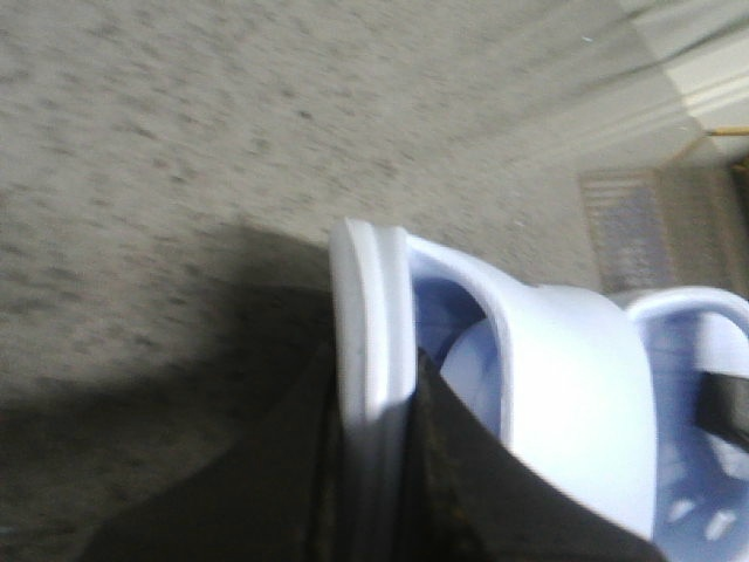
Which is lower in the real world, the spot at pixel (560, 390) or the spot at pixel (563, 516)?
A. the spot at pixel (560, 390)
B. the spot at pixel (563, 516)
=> A. the spot at pixel (560, 390)
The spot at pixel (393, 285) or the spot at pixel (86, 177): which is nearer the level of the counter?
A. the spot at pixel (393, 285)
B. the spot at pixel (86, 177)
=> B. the spot at pixel (86, 177)
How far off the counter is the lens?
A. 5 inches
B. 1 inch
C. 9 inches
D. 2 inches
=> A. 5 inches
